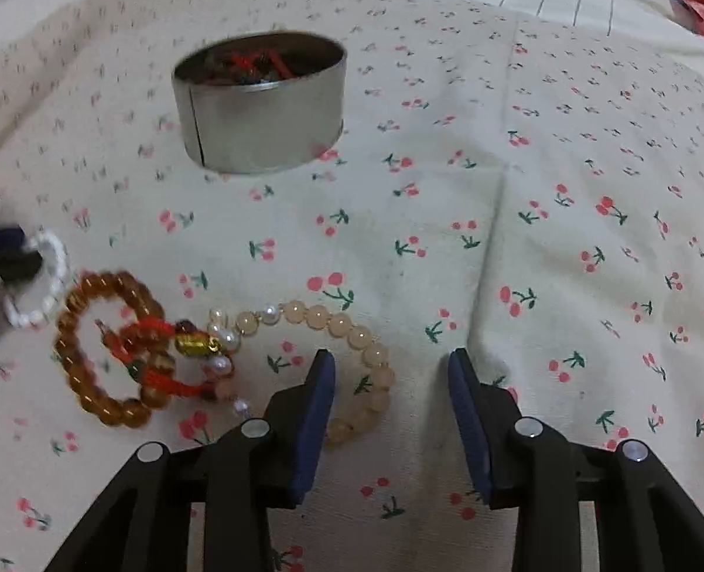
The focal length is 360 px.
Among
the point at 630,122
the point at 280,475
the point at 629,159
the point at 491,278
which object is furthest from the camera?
the point at 630,122

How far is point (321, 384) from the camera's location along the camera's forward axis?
0.103 m

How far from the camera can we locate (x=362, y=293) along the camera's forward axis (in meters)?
0.135

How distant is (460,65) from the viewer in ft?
0.760

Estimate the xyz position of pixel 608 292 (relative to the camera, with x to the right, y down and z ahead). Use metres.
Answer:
(0.110, 0.004, 0.128)

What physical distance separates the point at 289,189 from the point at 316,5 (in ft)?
0.937

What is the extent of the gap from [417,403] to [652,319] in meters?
0.121

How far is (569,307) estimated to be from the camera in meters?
0.124

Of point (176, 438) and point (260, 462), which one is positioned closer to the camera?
point (260, 462)

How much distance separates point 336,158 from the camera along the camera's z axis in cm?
18.5

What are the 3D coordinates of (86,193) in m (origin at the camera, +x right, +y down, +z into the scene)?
(-0.166, -0.054, 0.173)

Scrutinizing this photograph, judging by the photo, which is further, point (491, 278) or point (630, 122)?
point (630, 122)

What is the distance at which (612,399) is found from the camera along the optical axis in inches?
3.95

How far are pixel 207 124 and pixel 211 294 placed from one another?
8.5cm

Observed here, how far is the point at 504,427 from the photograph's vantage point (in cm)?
7.8

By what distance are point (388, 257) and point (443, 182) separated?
0.047m

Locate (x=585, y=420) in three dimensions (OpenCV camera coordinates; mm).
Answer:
(79, 48, 99)

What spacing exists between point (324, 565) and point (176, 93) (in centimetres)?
21.0

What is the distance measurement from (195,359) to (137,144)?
0.151 metres

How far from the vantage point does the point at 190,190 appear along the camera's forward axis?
6.43 inches

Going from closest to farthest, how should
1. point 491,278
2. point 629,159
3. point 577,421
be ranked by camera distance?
point 577,421 < point 491,278 < point 629,159

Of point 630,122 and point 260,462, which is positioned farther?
point 630,122

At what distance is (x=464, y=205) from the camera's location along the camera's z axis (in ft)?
0.477
